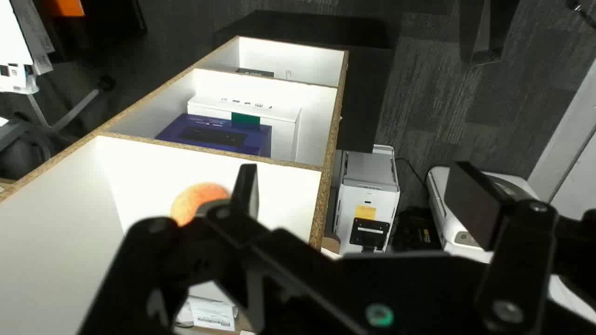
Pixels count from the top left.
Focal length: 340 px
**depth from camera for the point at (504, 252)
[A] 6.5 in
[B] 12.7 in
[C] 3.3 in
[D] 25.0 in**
C

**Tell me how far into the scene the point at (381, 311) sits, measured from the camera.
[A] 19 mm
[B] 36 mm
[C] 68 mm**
C

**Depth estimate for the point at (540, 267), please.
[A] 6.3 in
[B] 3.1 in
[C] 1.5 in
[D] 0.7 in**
B

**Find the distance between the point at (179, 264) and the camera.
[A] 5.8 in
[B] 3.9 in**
B

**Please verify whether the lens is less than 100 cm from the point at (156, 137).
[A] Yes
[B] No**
A

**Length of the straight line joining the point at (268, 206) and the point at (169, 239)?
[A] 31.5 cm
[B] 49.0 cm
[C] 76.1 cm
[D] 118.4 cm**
A

